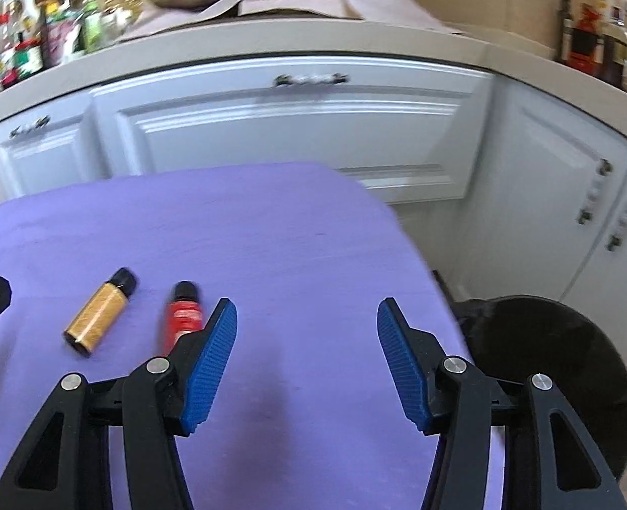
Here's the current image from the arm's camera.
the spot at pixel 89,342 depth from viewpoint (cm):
15.2
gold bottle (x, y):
101,312
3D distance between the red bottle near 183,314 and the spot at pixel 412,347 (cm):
13.4
